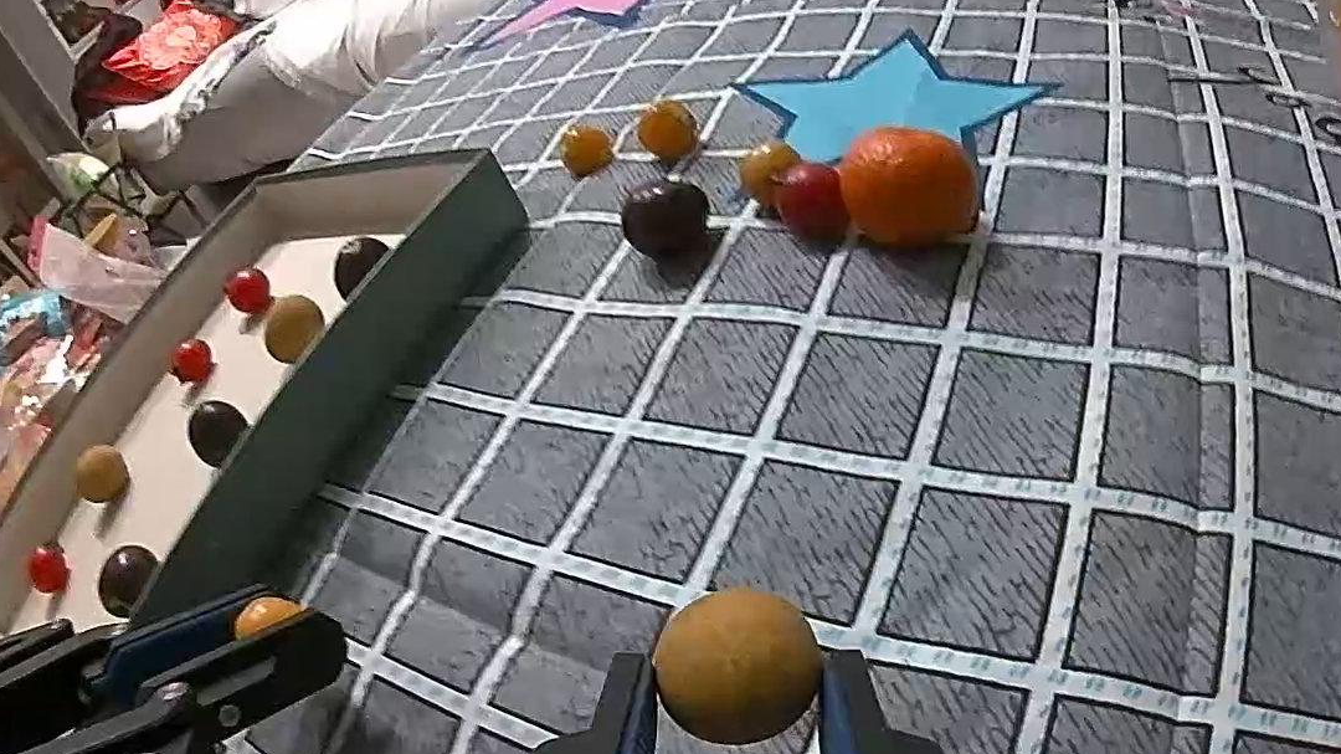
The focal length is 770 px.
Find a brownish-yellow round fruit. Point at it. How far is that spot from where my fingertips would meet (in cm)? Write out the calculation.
Where the fingertips would meet: at (739, 697), depth ~ 12.9 cm
Brownish-yellow round fruit: at (738, 665), depth ~ 11.2 cm
Ahead = object depth - fingertip depth = 11.2 - 12.9 = -1.7 cm
Right of the fingertips ~ 0.0 cm
Down from the fingertips ~ -1.0 cm
Distance = sqrt(ahead**2 + right**2 + down**2) = sqrt((-1.7)**2 + 0.0**2 + (-1.0)**2) = 2.0 cm
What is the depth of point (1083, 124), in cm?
22.9
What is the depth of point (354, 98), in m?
1.336
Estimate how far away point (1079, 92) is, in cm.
24.1
